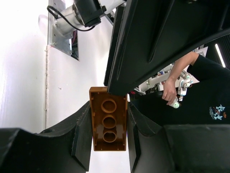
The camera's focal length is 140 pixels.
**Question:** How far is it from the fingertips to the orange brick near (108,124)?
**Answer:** 2.4 cm

